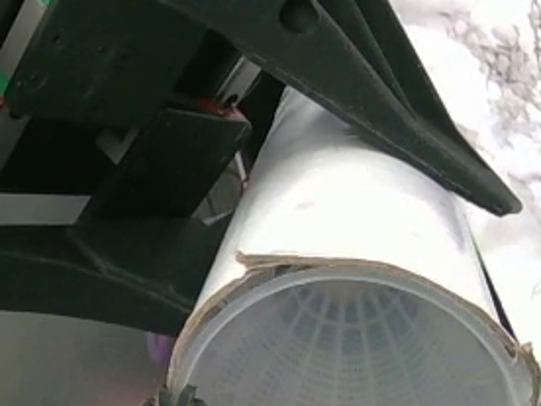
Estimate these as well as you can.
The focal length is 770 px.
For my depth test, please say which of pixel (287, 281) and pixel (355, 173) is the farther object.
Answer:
Pixel (355, 173)
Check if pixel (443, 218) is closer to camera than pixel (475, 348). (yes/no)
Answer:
No
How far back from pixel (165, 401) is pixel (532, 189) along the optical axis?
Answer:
Roughly 29.0 cm
